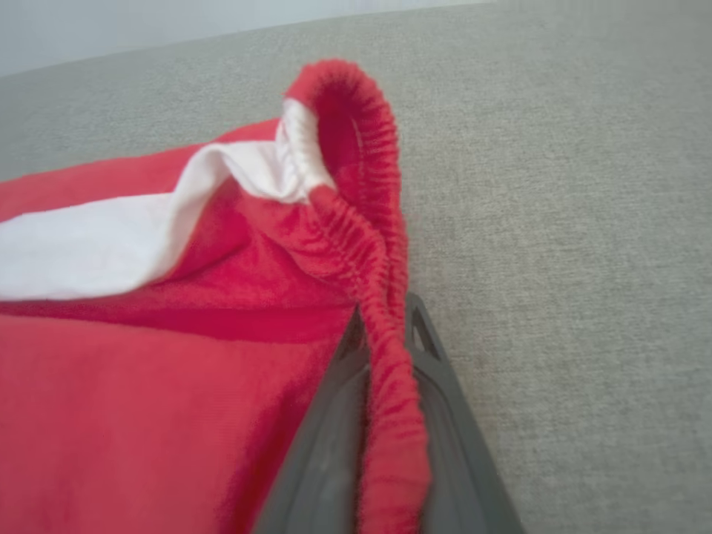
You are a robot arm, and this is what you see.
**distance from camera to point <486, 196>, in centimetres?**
Looks like 14.2 centimetres.

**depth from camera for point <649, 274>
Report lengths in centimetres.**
About 11.5 centimetres.

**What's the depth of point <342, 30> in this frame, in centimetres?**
Approximately 24.6 centimetres.

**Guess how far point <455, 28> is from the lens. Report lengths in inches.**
8.9 inches from the camera.

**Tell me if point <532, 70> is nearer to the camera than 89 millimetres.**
no

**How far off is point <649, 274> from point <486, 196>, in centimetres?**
The distance is about 6.5 centimetres.

